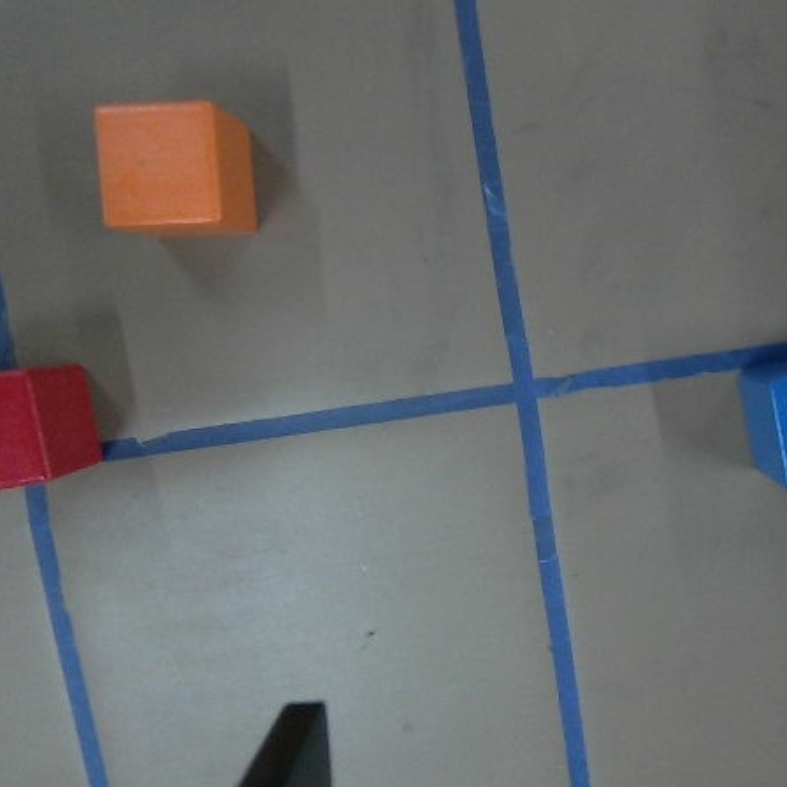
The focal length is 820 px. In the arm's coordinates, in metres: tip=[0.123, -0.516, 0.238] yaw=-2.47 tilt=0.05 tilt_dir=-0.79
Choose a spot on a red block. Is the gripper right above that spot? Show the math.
Red block: pixel (21, 425)
Going straight down, the gripper lands at: (540, 510)
Error right in the image ≈ -0.222 m
Error up in the image ≈ 0.050 m
Image right, in the arm's axes = (cos(yaw), sin(yaw)) = (cos(-2.47), sin(-2.47)) = (-0.783, -0.622)
Image up, in the arm's axes = (-sin(yaw), cos(yaw)) = (0.622, -0.783)
Move = error right × image right + error up × image up = -0.222 × (-0.783, -0.622) + 0.050 × (0.622, -0.783) = (0.205, 0.099) m
New position = tip + move = (0.123, -0.516) + (0.205, 0.099) = (0.328, -0.417) m
Length of the move = √(0.205² + 0.099²) = 0.228 m
Lined up (within 0.02 m)? 0.228 ≥ 0.02, so no
